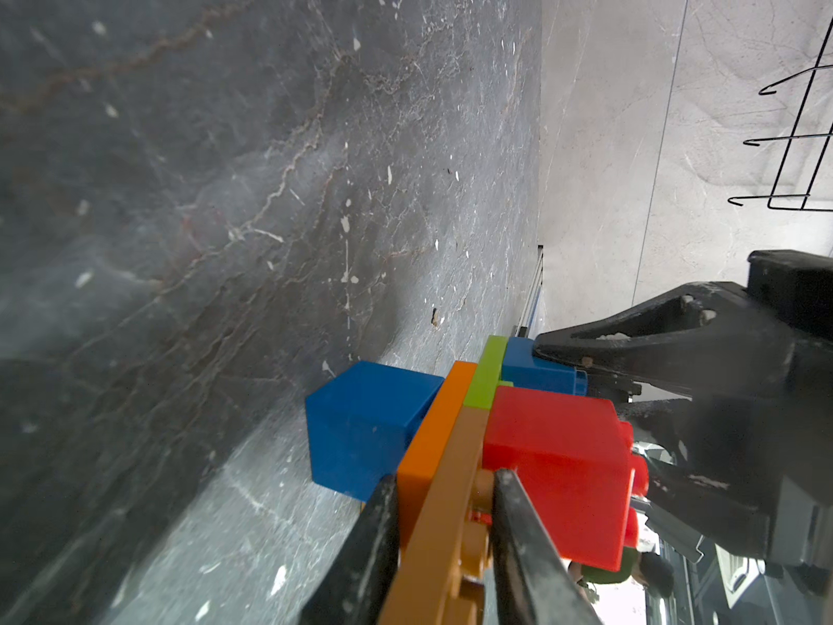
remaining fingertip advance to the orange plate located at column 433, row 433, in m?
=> About 0.006 meters.
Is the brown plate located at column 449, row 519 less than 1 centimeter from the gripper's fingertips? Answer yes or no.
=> No.
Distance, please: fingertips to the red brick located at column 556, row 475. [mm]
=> About 31 millimeters.
